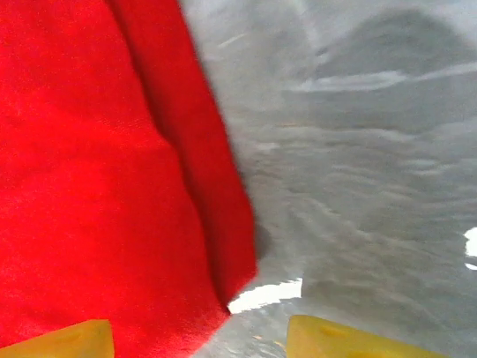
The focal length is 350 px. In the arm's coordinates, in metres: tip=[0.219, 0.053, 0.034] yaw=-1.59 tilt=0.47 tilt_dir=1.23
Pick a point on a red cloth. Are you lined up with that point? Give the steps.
Red cloth: at (78, 193)
Going straight down, the gripper lands at: (228, 293)
Gap right in the picture ≈ -0.059 m
Gap up in the picture ≈ 0.028 m
Picture right, in the arm's axes = (cos(yaw), sin(yaw)) = (cos(-1.59), sin(-1.59)) = (-0.019, -1.000)
Picture up, in the arm's axes = (-sin(yaw), cos(yaw)) = (1.000, -0.019)
Move = gap right × picture right + gap up × picture up = -0.059 × (-0.019, -1.000) + 0.028 × (1.000, -0.019) = (0.029, 0.058) m
New position = tip + move = (0.219, 0.053) + (0.029, 0.058) = (0.248, 0.111) m
Distance to move = √(0.029² + 0.058²) = 0.065 m
Lined up (within 0.02 m)? 0.065 ≥ 0.02, so no
